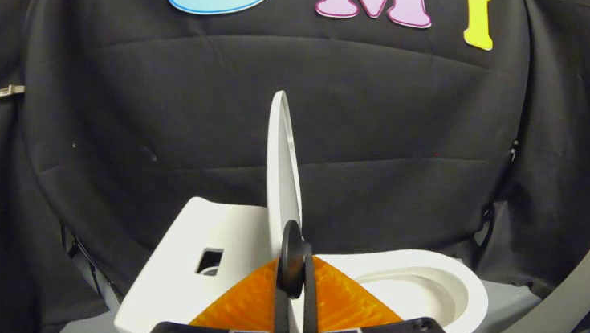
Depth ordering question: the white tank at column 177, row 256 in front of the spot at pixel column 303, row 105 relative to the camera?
yep

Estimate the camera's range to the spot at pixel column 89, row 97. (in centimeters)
55.3 centimeters

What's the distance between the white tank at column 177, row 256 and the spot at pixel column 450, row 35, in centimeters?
96.0 centimeters

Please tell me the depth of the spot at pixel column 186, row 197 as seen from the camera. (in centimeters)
72.7 centimeters

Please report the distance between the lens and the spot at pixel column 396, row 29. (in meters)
0.613 meters

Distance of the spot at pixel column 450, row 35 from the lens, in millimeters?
630 millimeters

